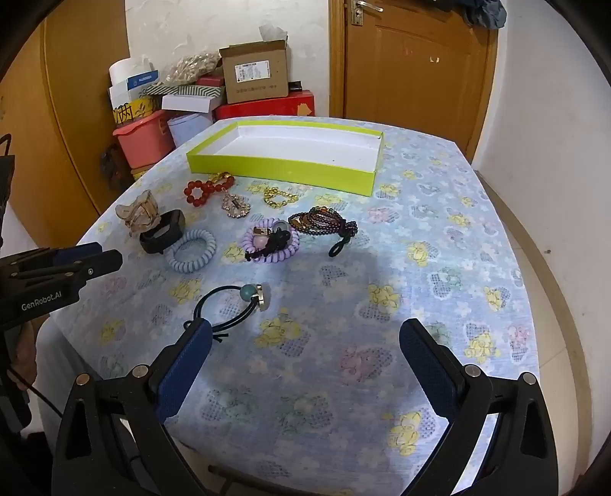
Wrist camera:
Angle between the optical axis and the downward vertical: 42°
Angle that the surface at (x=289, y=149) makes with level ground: 0°
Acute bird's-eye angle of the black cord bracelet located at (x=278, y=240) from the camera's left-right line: 44°
